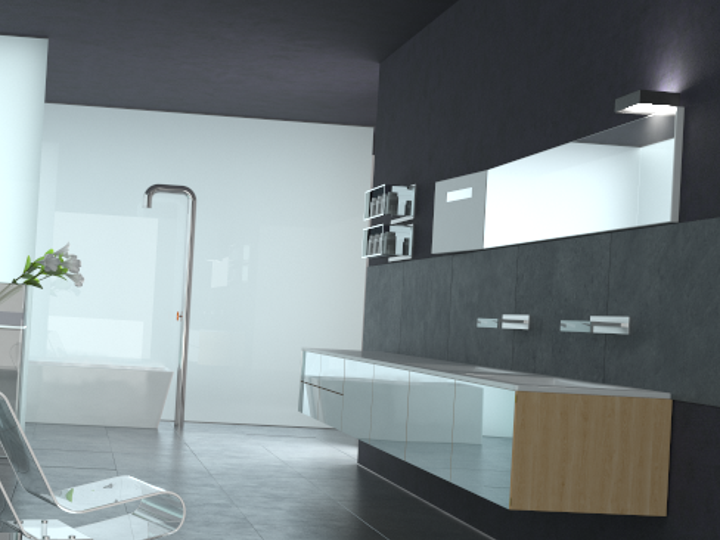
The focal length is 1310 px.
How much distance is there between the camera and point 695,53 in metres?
6.14

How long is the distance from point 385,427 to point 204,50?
5.25 m

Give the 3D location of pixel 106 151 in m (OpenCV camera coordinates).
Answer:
(-3.07, -1.45, 15.71)

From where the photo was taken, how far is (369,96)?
14.3 m

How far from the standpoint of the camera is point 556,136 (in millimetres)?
7790

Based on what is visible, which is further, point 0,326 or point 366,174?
point 366,174

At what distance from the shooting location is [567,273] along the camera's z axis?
24.4 feet

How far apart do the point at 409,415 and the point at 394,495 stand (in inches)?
107

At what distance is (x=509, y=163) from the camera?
8.47 m

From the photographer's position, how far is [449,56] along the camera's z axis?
10154 millimetres

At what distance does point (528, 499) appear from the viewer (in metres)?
5.95

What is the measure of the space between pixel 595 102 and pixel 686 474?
7.35 feet

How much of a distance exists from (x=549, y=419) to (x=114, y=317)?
1042cm

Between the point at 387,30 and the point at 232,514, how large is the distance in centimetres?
450

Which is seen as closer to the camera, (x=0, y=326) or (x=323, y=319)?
(x=0, y=326)

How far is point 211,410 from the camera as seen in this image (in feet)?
52.2

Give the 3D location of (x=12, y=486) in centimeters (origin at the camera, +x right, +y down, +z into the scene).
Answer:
(-251, 156, 923)

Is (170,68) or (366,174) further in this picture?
(366,174)

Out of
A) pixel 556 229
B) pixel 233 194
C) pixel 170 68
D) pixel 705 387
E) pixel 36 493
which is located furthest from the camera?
pixel 233 194

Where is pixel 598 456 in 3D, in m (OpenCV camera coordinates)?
(1.06, 0.84, 6.02)

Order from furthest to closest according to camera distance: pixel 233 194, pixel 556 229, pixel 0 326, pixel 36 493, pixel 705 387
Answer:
pixel 233 194
pixel 0 326
pixel 556 229
pixel 36 493
pixel 705 387

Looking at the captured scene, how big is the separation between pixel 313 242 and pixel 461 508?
748 centimetres

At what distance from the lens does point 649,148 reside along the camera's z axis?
21.2 feet
